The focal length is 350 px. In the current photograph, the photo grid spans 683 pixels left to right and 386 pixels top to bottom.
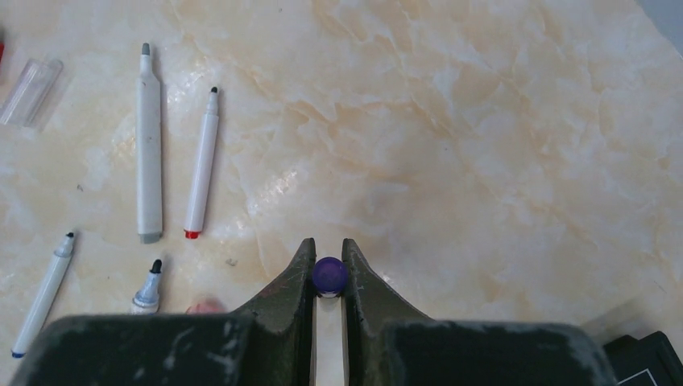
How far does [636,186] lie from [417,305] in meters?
0.139

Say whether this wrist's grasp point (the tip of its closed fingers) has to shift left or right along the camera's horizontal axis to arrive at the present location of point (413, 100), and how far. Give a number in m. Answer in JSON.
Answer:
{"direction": "right", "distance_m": 0.044}

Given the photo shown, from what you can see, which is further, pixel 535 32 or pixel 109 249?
pixel 109 249

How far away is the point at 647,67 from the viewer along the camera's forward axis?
186mm

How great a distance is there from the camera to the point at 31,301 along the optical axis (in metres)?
0.214

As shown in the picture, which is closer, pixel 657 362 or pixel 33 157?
pixel 657 362

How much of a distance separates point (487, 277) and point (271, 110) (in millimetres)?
157

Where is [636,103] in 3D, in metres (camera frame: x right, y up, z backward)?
(0.161, 0.050, -0.188)

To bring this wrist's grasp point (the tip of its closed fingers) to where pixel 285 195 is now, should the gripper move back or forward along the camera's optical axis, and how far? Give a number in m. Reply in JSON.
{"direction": "forward", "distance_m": 0.051}

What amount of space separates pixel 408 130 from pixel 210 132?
11.0cm

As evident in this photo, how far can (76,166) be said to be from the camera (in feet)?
0.668

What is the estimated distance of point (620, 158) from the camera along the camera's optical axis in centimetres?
19.1

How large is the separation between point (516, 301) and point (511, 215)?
0.051m

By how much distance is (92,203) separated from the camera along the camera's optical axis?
20.6cm

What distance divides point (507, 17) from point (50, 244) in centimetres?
29.6

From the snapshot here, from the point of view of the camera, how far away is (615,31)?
0.185 metres

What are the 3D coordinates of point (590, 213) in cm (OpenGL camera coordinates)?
(14.1, -1.0, -19.5)

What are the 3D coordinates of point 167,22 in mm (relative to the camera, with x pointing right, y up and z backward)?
(-98, 97, -193)

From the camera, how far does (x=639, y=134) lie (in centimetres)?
18.9

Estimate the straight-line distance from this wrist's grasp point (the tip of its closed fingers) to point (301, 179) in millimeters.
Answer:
61

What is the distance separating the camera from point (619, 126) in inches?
7.45

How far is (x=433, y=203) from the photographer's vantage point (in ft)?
0.648

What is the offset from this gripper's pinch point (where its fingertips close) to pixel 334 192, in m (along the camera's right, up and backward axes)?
(0.000, 0.022, -0.050)

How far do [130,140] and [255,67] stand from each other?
85 mm
